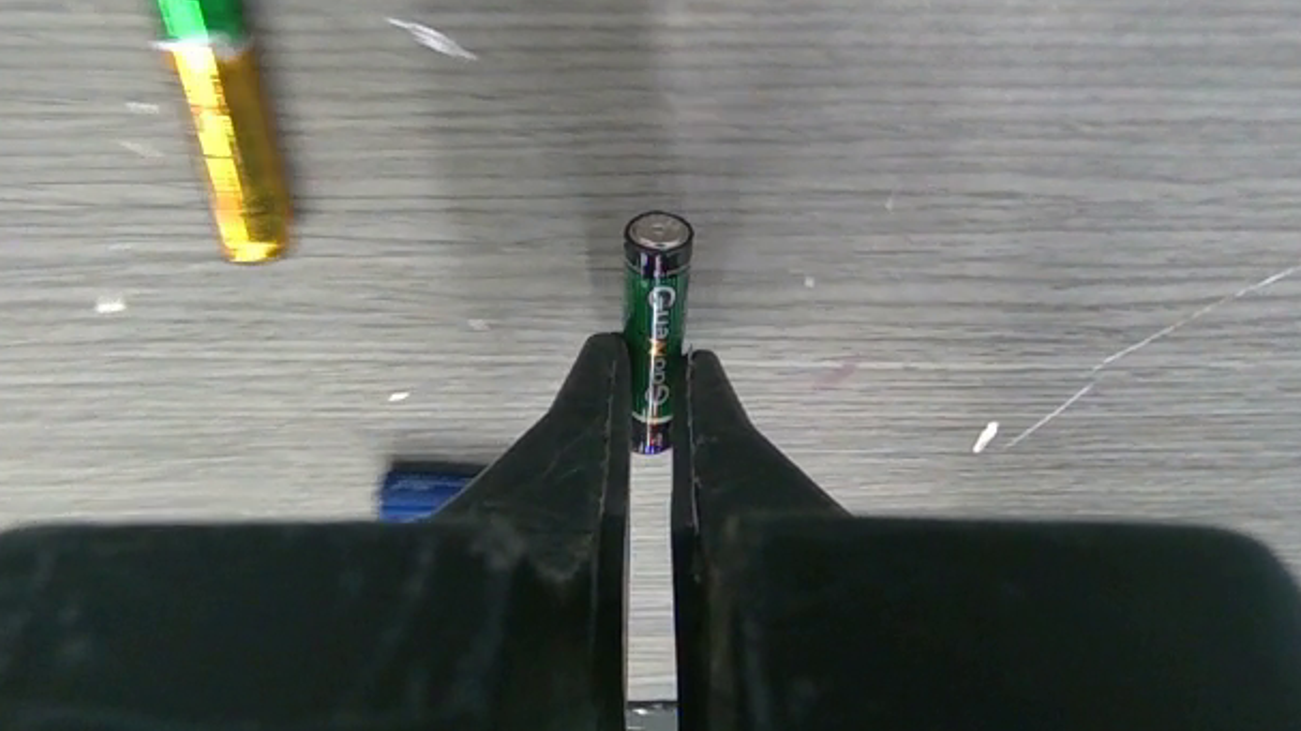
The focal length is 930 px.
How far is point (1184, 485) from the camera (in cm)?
19.0
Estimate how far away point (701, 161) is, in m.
0.141
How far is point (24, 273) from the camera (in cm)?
14.9
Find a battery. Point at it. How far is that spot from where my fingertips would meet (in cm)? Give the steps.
Where the fingertips would meet: at (657, 366), depth ≈ 14.9 cm
Battery: at (206, 41), depth ≈ 11.9 cm
Forward = object depth - fingertip depth = 11.9 - 14.9 = -3.0 cm
Right of the fingertips ≈ -5.8 cm
Down from the fingertips ≈ -4.5 cm
Total distance = sqrt(forward^2 + right^2 + down^2) = sqrt((-3.0)^2 + (-5.8)^2 + (-4.5)^2) = 7.9 cm
